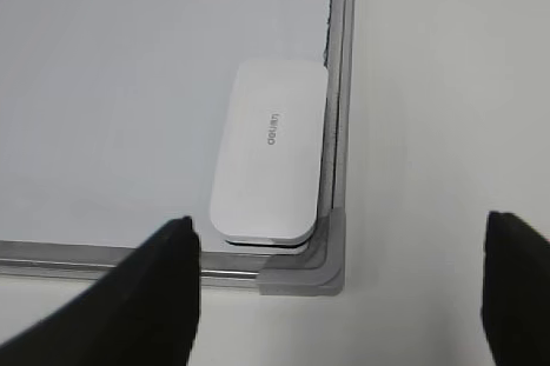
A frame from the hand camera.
Depth to the grey corner cap @ (305, 273), please. A rough figure will do. -> around 32cm
What vertical offset, in the gripper frame, lies between the grey corner cap @ (305, 273) and the gripper's approach axis? A rough figure will do. -> down 13cm
To grab the grey corner cap @ (305, 273), do I steer left or right? -> left
